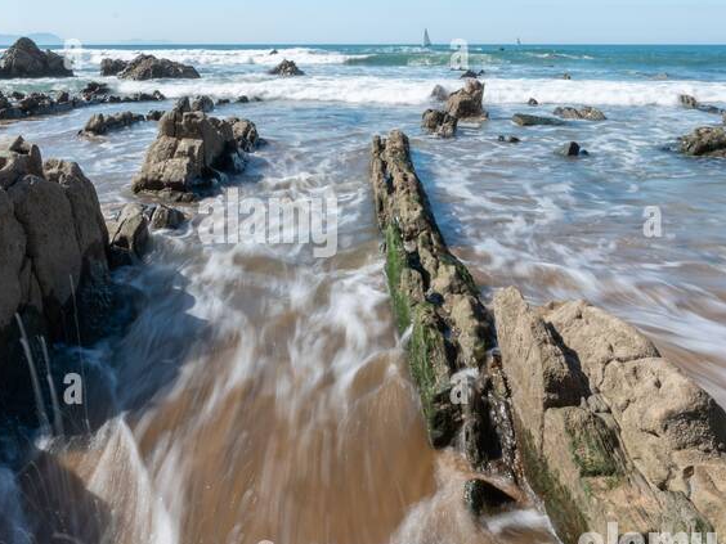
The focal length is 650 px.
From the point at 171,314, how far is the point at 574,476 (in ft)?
19.7

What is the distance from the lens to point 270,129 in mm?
28225

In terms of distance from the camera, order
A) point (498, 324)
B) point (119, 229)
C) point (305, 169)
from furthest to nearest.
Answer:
point (305, 169)
point (119, 229)
point (498, 324)

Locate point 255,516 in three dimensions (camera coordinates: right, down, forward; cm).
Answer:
(-99, 218, 567)

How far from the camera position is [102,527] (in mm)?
5348

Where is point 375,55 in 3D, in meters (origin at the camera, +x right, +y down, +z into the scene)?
(0.83, -26.51, 81.07)

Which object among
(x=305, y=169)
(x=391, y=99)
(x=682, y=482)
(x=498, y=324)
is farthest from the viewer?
(x=391, y=99)

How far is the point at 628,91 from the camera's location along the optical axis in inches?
1813

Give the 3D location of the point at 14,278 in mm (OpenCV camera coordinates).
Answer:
(-3897, 68, 6717)

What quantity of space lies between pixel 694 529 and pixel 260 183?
14851 millimetres

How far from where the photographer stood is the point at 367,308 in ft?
31.9

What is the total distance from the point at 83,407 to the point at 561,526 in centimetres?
492

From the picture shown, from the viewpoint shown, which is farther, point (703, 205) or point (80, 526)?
point (703, 205)

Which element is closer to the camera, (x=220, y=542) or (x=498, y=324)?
(x=220, y=542)

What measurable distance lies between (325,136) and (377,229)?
44.6 ft

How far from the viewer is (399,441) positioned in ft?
21.9

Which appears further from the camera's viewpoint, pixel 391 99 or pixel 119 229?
pixel 391 99

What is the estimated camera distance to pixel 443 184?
18.2 meters

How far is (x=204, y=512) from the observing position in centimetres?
565

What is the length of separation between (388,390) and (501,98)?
3683 cm

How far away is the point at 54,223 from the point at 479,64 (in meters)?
63.7

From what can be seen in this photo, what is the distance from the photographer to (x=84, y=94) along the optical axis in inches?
1522

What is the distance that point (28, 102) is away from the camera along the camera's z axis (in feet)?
103
